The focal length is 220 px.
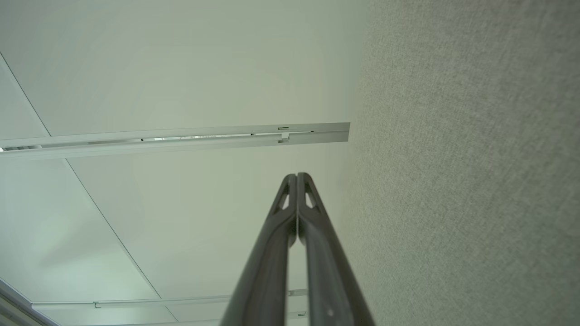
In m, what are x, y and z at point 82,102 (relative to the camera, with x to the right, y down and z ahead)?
(-0.633, -0.183, 0.655)

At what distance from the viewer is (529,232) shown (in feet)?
0.358

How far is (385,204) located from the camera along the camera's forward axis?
0.847 ft

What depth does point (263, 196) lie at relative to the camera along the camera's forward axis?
34.93 inches

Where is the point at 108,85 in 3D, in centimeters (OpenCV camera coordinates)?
(-53.2, -22.5, 63.6)

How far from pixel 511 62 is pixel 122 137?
35.52 inches

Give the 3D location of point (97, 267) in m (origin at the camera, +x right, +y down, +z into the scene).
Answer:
(-0.924, 0.505, 1.030)

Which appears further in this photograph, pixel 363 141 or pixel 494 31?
pixel 363 141

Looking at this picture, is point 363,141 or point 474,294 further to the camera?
point 363,141

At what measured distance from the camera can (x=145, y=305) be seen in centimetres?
122.7

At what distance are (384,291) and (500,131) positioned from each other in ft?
0.746

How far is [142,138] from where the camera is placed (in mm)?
726

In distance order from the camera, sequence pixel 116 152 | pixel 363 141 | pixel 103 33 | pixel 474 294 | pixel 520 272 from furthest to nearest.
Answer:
pixel 116 152 > pixel 103 33 > pixel 363 141 > pixel 474 294 > pixel 520 272

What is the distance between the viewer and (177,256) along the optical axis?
1.040 metres

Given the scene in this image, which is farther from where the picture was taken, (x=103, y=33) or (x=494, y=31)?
(x=103, y=33)

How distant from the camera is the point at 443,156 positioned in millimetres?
167

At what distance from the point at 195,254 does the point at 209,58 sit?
2.843 feet

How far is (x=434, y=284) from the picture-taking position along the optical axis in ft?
0.591

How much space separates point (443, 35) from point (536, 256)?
0.501ft

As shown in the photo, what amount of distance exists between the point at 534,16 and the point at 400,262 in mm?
218

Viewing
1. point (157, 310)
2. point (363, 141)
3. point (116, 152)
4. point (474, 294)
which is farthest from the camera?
point (157, 310)

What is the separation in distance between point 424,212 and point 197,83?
2.163 feet

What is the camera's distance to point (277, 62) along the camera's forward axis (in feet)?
2.060
